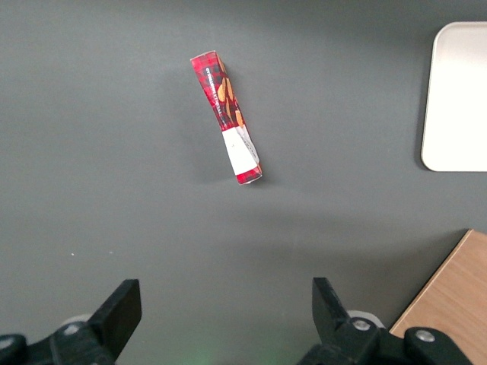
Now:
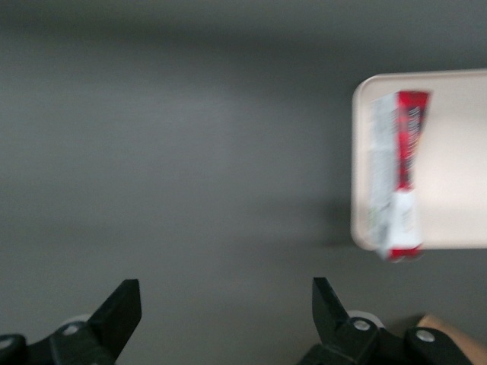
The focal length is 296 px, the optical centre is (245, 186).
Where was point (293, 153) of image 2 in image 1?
[376, 89]
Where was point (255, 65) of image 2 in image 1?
[352, 8]
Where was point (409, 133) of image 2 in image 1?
out of view
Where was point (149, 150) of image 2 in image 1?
[253, 78]
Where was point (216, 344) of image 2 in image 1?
[295, 251]
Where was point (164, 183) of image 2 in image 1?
[264, 109]
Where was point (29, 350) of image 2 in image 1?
on the gripper
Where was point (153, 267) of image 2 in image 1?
[247, 183]
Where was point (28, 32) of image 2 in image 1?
out of view
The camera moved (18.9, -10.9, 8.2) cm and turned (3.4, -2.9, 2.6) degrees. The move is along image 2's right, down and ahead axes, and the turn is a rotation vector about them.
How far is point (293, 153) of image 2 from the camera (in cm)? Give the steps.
Match in image 1: (376, 89)
Lens distortion: small
With the camera's turn undone = (376, 89) rotated by (-3.4, 2.9, -2.6) degrees = (388, 100)
Parallax in x = 388 - 293 = 95 px
Pixels from centre = 388 - 245 = 143 px
Depth = (focal length * move right - pixels from centre * move ahead) / parallax = (296 * 18.9 - 143 * 8.2) / 95 = (5594.4 - 1172.6) / 95 = 4421.8 / 95 = 46.5 cm
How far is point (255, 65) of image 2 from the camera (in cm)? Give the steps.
Match in image 1: (352, 8)
Lens distortion: small
With the camera's turn undone = (352, 8) rotated by (-3.4, 2.9, -2.6) degrees = (358, 23)
Parallax in x = 358 - 255 = 103 px
Pixels from centre = 358 - 245 = 113 px
Depth = (focal length * move right - pixels from centre * move ahead) / parallax = (296 * 18.9 - 113 * 8.2) / 103 = (5594.4 - 926.6) / 103 = 4667.8 / 103 = 45.3 cm
